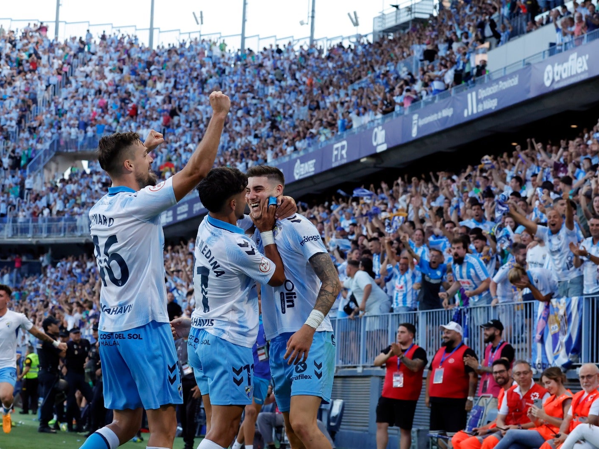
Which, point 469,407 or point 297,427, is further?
point 469,407

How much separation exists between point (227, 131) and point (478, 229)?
24.5m

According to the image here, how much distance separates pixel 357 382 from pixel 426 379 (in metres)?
2.13

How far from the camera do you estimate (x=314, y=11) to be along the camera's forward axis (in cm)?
5199

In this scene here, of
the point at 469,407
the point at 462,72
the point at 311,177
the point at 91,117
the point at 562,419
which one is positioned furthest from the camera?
the point at 91,117

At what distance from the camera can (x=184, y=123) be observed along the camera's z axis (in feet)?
133

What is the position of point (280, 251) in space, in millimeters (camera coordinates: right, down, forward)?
(-138, 194, 6292)

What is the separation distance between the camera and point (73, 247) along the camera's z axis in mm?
45128

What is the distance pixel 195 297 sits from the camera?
6.12 metres

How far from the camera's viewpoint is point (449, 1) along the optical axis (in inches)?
1286

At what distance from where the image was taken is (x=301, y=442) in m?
6.09

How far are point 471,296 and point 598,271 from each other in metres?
2.24

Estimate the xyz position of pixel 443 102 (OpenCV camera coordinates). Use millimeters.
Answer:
(3882, -3298, 23864)

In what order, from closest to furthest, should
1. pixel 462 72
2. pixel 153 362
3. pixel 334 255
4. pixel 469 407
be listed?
pixel 153 362 < pixel 469 407 < pixel 334 255 < pixel 462 72

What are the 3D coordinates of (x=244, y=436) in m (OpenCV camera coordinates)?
(-0.66, 2.57, 10.68)

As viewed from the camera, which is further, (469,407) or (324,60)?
(324,60)

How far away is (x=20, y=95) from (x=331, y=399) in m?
37.6

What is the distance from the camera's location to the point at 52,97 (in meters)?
48.4

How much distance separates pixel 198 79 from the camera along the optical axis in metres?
43.4

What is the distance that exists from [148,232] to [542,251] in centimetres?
780

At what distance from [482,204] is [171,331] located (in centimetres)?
1257

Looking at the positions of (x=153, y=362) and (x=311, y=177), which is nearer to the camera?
(x=153, y=362)

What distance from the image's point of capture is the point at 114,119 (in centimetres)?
4438
